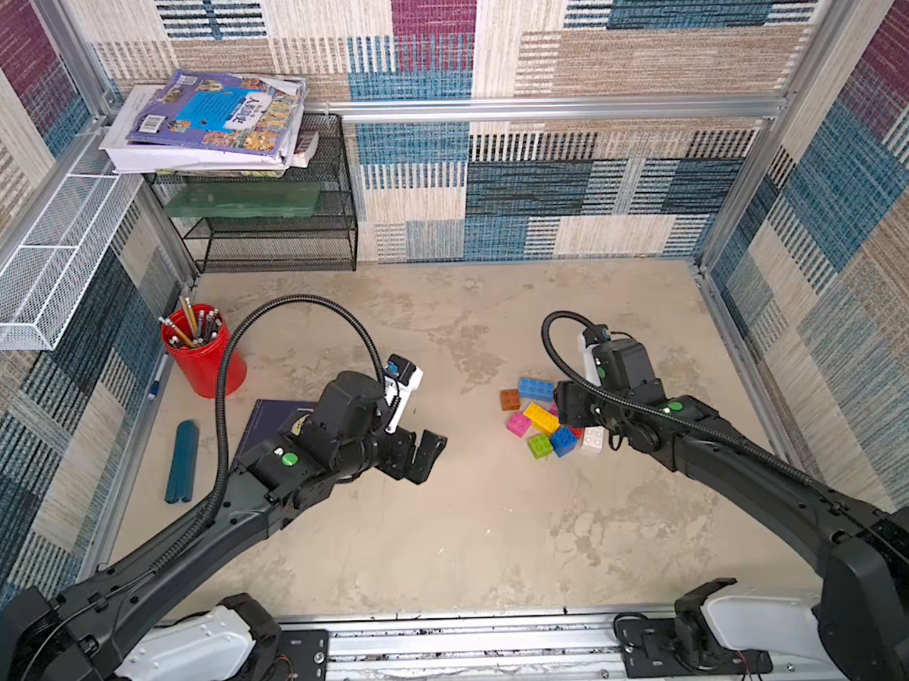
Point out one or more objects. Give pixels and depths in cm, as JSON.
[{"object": "black wire shelf rack", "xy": [304, 215], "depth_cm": 96.2}]
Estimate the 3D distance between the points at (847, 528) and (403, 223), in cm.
92.5
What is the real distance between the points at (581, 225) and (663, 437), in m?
0.698
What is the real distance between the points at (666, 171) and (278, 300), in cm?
85.9
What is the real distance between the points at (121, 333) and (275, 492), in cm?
65.8
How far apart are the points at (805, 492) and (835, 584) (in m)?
0.080
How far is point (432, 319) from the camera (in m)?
1.150
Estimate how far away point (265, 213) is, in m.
0.956
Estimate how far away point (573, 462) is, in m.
0.944
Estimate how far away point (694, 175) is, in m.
1.107
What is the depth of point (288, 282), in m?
1.211
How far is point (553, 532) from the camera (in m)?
0.862
